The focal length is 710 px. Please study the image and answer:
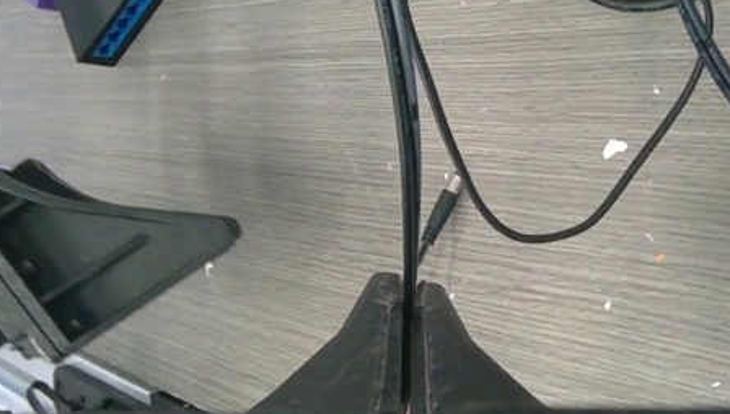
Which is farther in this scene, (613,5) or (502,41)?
(502,41)

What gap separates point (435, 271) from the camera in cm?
33.4

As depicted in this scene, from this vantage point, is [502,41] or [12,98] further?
[12,98]

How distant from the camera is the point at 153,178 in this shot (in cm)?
49.4

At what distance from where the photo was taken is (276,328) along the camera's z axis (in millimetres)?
417

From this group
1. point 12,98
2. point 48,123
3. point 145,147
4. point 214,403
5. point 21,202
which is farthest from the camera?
point 12,98

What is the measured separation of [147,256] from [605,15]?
8.32 inches

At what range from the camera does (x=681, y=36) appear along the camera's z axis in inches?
9.82

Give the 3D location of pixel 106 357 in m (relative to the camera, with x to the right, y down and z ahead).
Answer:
(-0.197, 0.116, 0.558)

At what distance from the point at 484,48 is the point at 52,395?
455 mm

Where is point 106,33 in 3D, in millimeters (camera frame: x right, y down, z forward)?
(-169, -115, 481)

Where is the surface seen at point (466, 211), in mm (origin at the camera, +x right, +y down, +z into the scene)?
(47, 2, 319)

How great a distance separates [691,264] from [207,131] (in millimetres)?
301

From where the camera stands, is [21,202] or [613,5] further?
[21,202]

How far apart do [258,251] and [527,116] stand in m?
0.194

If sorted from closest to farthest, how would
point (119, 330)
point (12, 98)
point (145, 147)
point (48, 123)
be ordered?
1. point (145, 147)
2. point (119, 330)
3. point (48, 123)
4. point (12, 98)

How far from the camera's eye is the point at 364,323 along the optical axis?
0.115 meters

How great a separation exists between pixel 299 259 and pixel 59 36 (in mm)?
309

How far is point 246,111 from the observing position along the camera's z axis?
422mm

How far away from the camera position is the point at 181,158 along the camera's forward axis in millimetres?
470

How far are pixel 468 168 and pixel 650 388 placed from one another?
121 millimetres

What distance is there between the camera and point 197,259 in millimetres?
308

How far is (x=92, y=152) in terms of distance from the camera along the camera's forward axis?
21.61 inches
